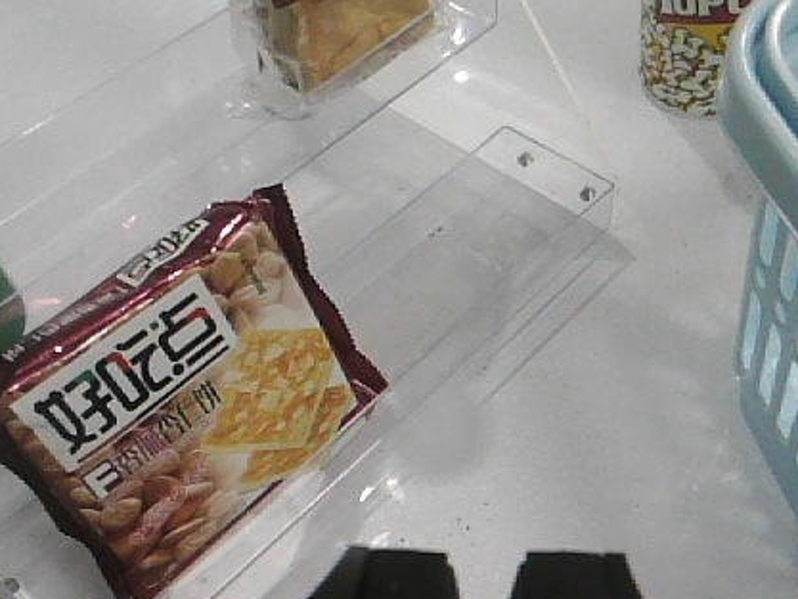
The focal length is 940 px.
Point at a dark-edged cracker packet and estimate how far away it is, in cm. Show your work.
Location: (207, 374)
Opposite edges: (45, 502), (316, 281)
Size in pixels = √((316 - 45)² + (502 - 281)²) = 350 px
True size ≈ 13.6 cm
Distance from the camera = focal length × true size / size in pixels = 940 × 13.6 / 350 = 36.5 cm
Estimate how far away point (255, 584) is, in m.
0.411
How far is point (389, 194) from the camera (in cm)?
55.1
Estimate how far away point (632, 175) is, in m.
0.552
